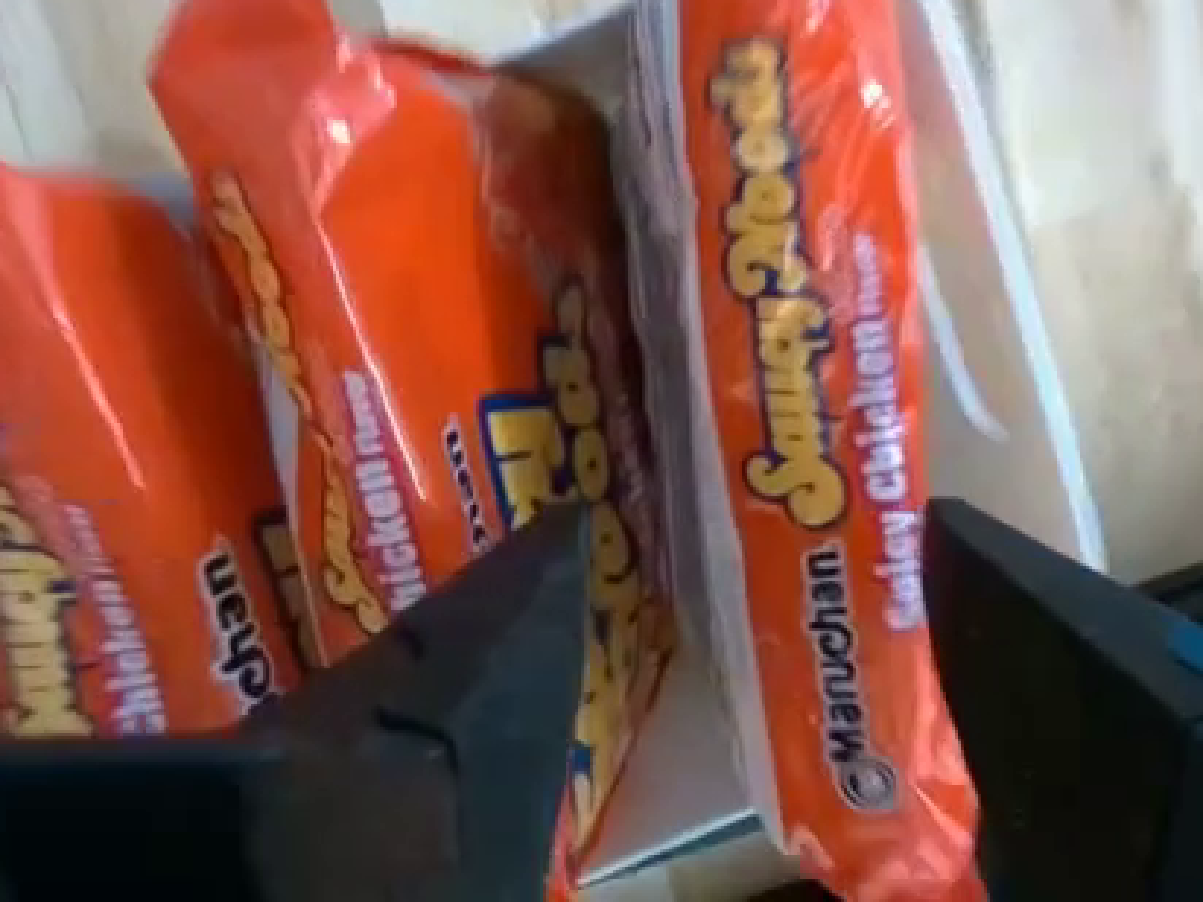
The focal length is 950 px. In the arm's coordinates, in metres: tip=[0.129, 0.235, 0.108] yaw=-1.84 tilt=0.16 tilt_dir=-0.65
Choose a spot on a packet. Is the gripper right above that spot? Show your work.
Packet: at (398, 167)
Going straight down, the gripper lands at: (751, 497)
Gap right in the picture ≈ -0.044 m
Gap up in the picture ≈ 0.042 m
Picture right, in the arm's axes = (cos(yaw), sin(yaw)) = (cos(-1.84), sin(-1.84)) = (-0.266, -0.964)
Picture up, in the arm's axes = (-sin(yaw), cos(yaw)) = (0.964, -0.266)
Move = gap right * picture right + gap up * picture up = -0.044 * (-0.266, -0.964) + 0.042 * (0.964, -0.266) = (0.052, 0.031) m
New position = tip + move = (0.129, 0.235) + (0.052, 0.031) = (0.181, 0.266) m
Length of the move = sqrt(0.052^2 + 0.031^2) = 0.061 m
Lined up (within 0.02 m)? 0.061 >= 0.02, so no
